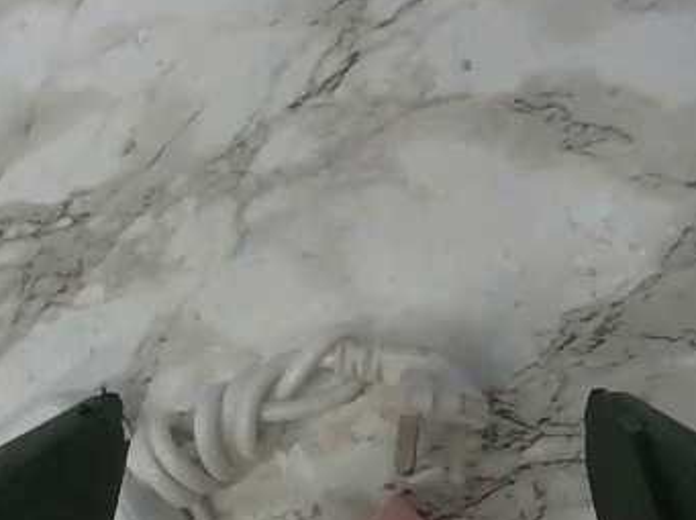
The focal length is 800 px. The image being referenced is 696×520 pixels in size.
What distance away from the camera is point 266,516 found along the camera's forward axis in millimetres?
274

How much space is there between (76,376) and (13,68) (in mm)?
119

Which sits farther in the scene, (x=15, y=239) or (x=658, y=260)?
(x=15, y=239)

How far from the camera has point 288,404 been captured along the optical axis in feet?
0.83

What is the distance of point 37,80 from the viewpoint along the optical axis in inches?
12.15

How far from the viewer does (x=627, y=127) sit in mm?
254

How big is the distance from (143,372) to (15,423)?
0.182ft

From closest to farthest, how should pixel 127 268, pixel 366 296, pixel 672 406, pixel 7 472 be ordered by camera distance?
pixel 7 472 < pixel 672 406 < pixel 366 296 < pixel 127 268

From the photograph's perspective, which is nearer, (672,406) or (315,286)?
(672,406)

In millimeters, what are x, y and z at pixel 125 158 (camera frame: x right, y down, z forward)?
(-80, -37, 297)

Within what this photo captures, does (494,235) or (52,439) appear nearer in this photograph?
(52,439)

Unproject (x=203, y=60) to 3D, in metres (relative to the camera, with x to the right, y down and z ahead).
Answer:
(-0.051, -0.071, 0.293)

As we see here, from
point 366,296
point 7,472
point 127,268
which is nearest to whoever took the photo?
point 7,472

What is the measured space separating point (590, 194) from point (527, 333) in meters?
0.05

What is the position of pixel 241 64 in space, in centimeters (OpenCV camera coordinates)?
(-3.7, -6.9, 28.9)

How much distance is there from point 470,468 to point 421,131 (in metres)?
0.11

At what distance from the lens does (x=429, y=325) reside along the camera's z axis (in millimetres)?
265

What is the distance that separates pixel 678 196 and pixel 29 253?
0.23m

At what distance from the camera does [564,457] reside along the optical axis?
9.87 inches

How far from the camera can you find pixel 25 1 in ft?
1.03

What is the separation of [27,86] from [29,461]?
23.2 centimetres

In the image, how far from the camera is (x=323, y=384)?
263 mm

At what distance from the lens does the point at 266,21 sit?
0.29m
